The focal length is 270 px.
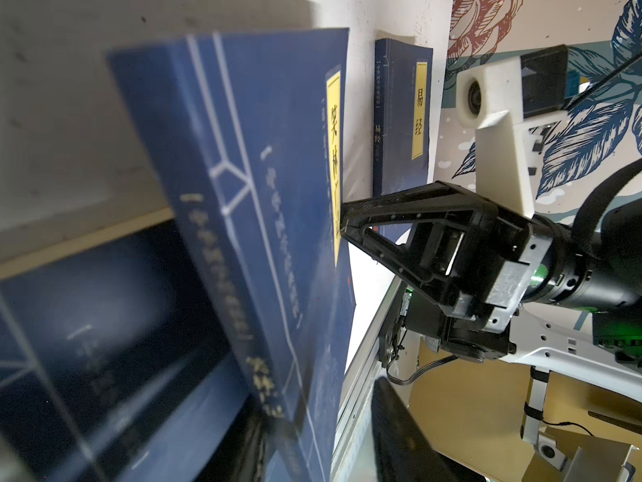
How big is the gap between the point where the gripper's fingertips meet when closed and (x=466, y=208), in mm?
122

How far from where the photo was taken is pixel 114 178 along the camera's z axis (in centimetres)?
7.2

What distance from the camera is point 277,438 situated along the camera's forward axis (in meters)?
0.09

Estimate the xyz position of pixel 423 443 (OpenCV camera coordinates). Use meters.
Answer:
(0.025, 0.046, 0.067)

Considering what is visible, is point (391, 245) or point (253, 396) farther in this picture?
point (391, 245)

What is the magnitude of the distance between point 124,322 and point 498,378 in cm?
107.7

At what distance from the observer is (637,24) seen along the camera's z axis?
0.40 metres

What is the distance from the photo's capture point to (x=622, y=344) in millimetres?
189

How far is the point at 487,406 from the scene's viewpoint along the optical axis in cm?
92.8

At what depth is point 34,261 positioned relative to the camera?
0.203ft

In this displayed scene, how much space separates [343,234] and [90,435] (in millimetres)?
140

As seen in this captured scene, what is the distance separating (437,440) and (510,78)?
1344mm

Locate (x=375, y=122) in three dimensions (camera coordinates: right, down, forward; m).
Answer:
(0.046, -0.093, 0.224)

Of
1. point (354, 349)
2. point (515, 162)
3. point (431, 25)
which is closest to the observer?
point (515, 162)

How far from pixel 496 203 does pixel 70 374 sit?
0.667ft

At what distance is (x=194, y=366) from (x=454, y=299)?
0.482 feet

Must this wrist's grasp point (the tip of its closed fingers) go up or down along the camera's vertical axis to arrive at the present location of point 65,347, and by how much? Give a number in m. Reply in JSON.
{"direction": "up", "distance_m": 0.026}

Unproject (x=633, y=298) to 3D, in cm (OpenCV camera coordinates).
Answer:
(20.8, 3.6, 18.0)

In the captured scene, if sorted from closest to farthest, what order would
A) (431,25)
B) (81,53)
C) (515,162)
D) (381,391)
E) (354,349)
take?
(81,53), (381,391), (515,162), (354,349), (431,25)

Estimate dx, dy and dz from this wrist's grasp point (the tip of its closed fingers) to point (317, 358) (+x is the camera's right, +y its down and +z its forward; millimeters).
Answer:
(-1, -2, 23)

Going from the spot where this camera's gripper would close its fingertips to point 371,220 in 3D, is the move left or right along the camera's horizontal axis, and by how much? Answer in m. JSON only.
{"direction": "right", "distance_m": 0.033}

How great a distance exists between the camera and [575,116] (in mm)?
475

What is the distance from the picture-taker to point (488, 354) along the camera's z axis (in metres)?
0.37

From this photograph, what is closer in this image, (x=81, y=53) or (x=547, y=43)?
(x=81, y=53)

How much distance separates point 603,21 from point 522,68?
49.6 centimetres

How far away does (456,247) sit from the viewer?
6.43 inches

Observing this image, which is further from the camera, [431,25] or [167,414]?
[431,25]
